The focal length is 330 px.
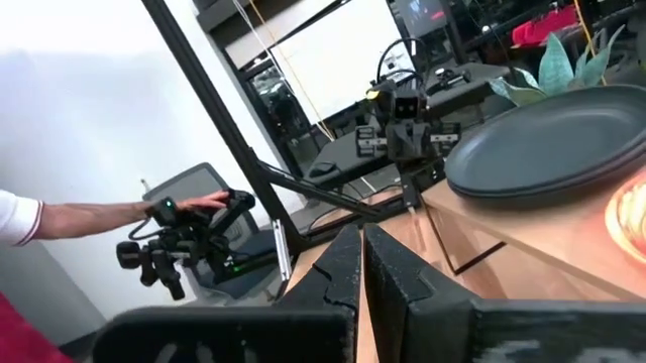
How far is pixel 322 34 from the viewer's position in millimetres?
3241

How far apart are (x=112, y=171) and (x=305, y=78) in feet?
6.43

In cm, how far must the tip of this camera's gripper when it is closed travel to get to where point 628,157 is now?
27.7

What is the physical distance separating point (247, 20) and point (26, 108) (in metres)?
2.10

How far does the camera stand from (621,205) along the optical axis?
0.792ft

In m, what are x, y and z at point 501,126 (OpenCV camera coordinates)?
(0.217, -0.070, 0.413)

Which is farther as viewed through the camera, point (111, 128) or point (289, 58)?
point (289, 58)

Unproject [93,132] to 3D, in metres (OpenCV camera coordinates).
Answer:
(-1.660, -0.345, 2.271)

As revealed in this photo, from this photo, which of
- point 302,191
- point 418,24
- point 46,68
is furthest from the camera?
point 46,68

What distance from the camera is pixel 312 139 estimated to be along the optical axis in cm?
377.3

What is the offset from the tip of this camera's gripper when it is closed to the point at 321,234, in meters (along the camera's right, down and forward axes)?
(-0.033, 0.117, 0.738)

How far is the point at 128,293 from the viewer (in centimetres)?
246.2

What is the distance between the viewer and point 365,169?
112.3 centimetres

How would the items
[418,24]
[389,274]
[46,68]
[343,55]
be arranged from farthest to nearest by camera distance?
[343,55] → [46,68] → [418,24] → [389,274]

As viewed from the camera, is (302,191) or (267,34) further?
(267,34)

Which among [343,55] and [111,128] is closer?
[111,128]

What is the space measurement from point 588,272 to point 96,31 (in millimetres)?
3023

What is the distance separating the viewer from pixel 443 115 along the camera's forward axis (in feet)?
3.33

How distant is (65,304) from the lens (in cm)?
223.2

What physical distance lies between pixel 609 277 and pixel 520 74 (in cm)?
47.8

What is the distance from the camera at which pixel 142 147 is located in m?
2.48

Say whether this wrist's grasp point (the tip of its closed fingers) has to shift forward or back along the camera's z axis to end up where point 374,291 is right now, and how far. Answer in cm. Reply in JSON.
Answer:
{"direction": "back", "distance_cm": 2.6}

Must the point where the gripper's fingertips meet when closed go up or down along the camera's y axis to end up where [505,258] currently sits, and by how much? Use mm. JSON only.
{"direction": "down", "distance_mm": 95}

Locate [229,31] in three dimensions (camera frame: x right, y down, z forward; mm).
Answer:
(-1087, -1623, 3520)

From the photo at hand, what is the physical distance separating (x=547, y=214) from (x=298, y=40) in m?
3.38

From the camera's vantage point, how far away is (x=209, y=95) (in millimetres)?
733

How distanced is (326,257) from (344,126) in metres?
3.42
